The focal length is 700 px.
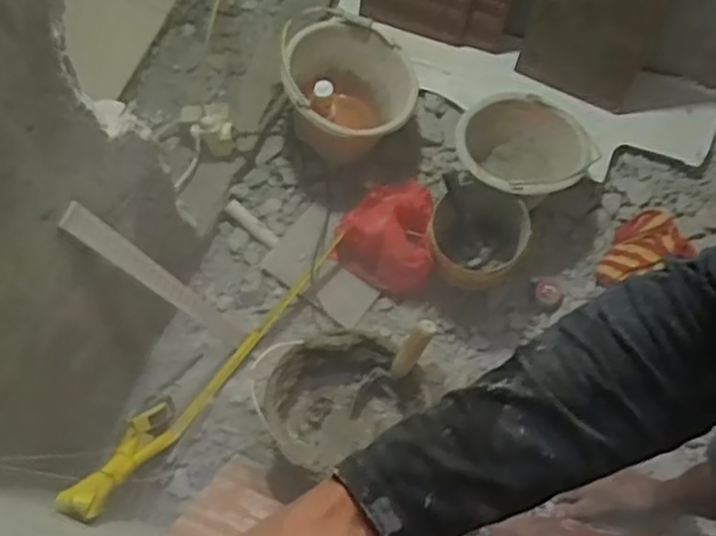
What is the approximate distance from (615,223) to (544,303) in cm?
23.5

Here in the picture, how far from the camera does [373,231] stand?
1.35 meters

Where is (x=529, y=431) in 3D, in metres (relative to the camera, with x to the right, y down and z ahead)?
(0.092, 0.088, 0.380)

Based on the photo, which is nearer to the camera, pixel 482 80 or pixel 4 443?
pixel 4 443

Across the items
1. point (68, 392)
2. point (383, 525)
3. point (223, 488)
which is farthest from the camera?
point (223, 488)

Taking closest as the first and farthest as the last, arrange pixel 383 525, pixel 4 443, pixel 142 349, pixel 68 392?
pixel 383 525
pixel 4 443
pixel 68 392
pixel 142 349

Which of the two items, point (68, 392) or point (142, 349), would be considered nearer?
point (68, 392)

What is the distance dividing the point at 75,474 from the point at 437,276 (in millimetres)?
717

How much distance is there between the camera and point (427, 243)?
1313 millimetres

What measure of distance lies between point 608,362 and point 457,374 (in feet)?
3.26

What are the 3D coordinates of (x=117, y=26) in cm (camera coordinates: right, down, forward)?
(-51.1, -51.3, 148.6)

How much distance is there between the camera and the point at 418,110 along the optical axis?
150.9 cm

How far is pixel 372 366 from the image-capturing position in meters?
1.22

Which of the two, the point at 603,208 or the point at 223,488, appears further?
the point at 603,208

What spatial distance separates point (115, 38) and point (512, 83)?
2.839 ft

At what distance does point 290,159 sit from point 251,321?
0.35 m

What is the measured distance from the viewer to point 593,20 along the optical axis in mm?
1354

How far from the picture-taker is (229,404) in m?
1.32

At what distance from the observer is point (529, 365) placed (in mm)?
392

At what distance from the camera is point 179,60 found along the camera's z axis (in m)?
1.49

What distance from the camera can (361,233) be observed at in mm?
1364

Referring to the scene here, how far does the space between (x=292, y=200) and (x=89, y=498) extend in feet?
2.34

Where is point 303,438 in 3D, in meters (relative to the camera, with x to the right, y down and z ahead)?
(-0.092, 0.290, 1.191)
